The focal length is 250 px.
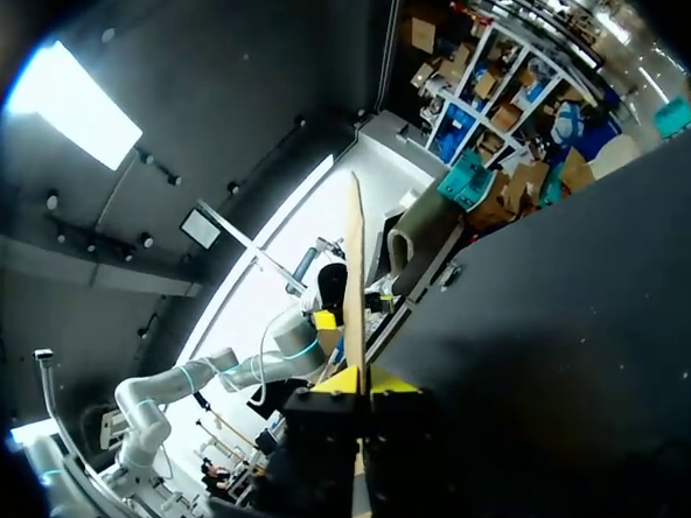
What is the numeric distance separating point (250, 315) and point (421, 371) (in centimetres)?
327.7

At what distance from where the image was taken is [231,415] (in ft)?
9.599

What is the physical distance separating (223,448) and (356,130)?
528.9cm

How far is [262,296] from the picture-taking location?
3316 millimetres

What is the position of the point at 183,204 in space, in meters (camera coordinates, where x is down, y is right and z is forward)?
(-0.690, -1.999, 2.493)

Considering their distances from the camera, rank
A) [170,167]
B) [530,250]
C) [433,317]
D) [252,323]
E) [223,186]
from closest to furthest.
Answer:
[530,250]
[433,317]
[170,167]
[223,186]
[252,323]

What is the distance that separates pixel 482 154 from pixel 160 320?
5.395 m

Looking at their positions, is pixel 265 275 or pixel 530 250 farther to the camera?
pixel 265 275

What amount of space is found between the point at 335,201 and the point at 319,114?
1.581 m

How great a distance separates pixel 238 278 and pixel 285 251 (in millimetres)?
798

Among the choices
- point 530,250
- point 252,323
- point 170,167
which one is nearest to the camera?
point 530,250

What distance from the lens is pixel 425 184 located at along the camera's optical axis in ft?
11.630

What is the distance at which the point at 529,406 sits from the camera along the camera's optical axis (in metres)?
0.148

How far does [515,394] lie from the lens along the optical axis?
177 millimetres

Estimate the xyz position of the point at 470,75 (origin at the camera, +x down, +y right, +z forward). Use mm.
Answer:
(-1876, 1203, 1692)

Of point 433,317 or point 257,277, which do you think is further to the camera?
point 257,277

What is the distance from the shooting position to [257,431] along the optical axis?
287.3 centimetres

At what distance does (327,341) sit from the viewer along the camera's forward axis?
75.78 inches

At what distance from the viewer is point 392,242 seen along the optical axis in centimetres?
206.2

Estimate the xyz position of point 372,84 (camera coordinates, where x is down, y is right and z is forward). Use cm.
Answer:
(-261.5, 36.0, 296.3)

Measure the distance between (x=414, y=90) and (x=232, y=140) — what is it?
272.1 centimetres

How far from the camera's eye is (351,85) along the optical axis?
2.919 metres

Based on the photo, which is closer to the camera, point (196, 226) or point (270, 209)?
point (196, 226)
